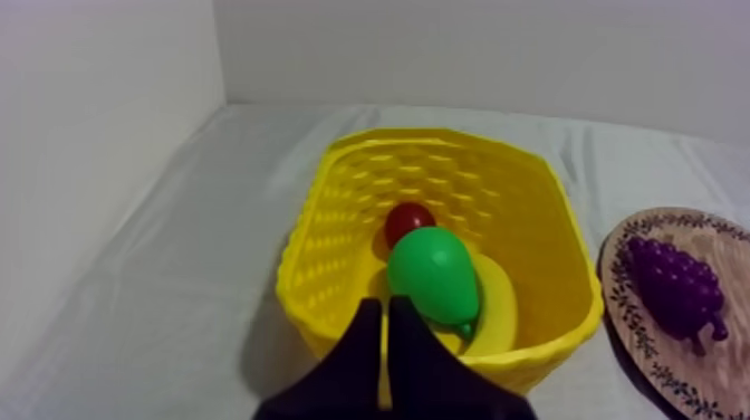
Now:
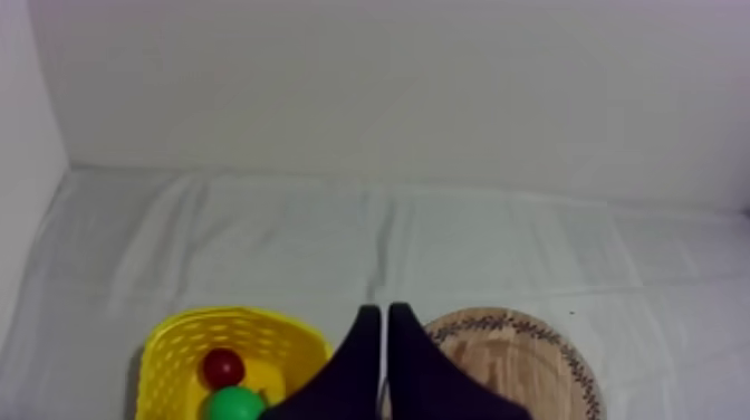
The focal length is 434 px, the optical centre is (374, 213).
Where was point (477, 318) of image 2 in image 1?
[676, 215]
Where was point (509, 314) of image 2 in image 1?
[706, 215]
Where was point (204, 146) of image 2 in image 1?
[376, 78]
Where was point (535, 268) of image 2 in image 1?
[718, 186]
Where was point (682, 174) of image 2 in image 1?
out of view
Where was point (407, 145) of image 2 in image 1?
[576, 72]
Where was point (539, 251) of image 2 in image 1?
[718, 174]
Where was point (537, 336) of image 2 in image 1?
[738, 237]
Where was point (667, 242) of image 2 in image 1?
out of view
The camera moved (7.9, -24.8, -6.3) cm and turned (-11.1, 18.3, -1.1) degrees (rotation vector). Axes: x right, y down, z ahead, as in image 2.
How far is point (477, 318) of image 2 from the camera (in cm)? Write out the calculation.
Same point in image 1: (676, 215)
Lens distortion: too large to triangulate
Depth by eye ~ 62.5 cm
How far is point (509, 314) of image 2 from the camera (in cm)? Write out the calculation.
Same point in image 1: (706, 215)
Lens distortion: too large to triangulate
Depth by eye ~ 64.2 cm
